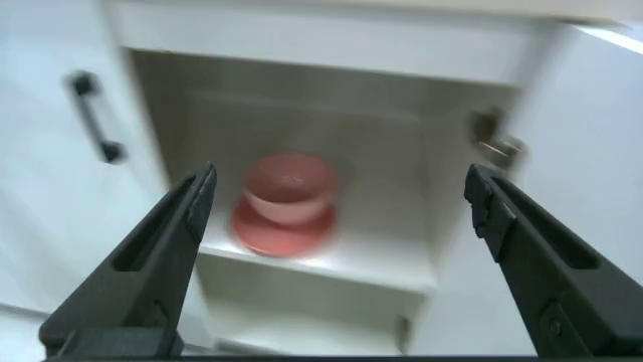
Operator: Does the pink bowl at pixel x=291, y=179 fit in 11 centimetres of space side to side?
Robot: No.
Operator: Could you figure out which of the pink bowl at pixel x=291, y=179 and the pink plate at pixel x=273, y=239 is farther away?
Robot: The pink bowl.
